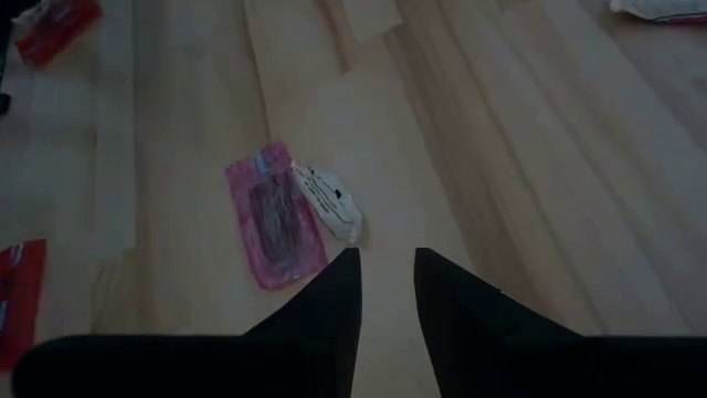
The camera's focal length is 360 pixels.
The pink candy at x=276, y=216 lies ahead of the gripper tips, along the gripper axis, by fifteen centimetres.
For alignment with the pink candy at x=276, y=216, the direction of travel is left.
